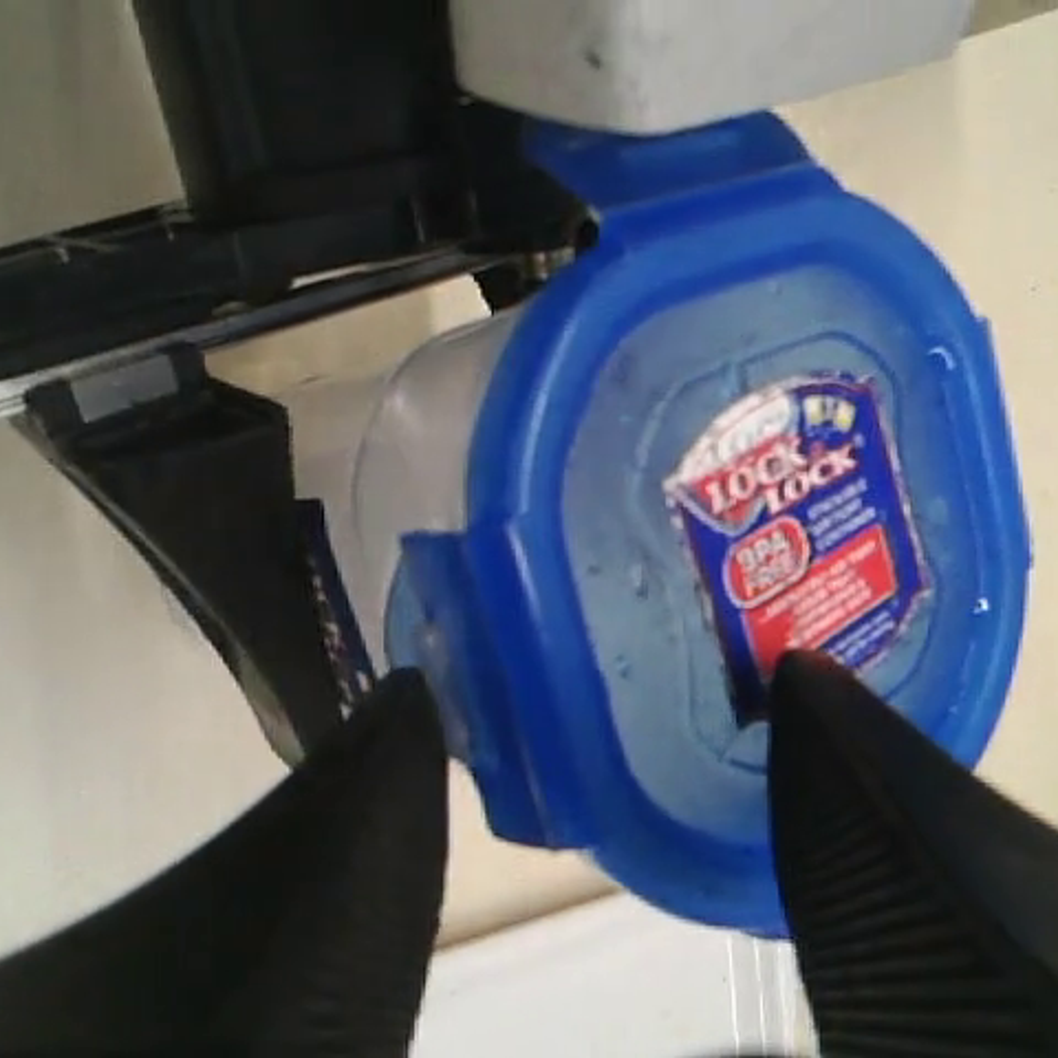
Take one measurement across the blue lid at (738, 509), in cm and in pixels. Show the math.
True size ≈ 7.7 cm
Endpoints: (621, 879), (841, 188)
Size in the image = √((841 − 621)² + (879 − 188)²) = 725 px
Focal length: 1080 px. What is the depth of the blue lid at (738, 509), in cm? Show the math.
Depth = focal length × true size / size in the image = 1080 × 7.7 / 725 = 11.5 cm
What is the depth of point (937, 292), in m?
0.129
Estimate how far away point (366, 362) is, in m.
0.264
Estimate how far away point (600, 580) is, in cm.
10.9
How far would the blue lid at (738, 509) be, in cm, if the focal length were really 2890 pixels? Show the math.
Depth = focal length × true size / size in the image = 2890 × 7.7 / 725 = 30.7 cm
